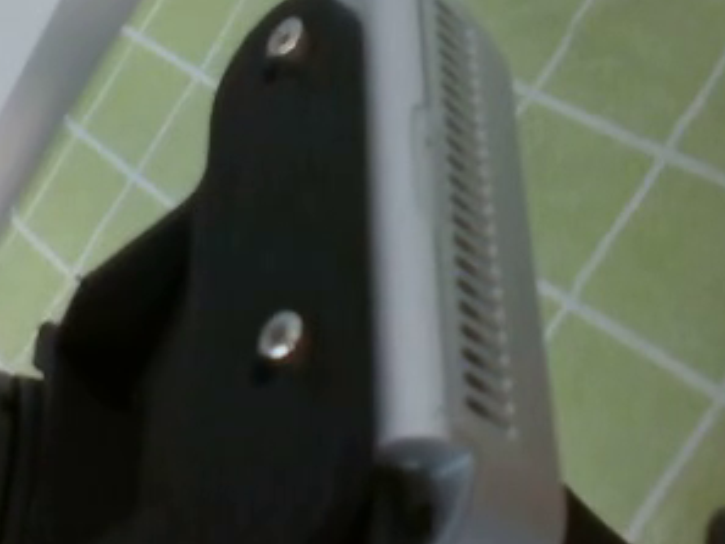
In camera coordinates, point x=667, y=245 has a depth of 0.33 m.
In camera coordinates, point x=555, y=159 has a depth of 0.36 m.
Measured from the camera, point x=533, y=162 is 0.37 m away.
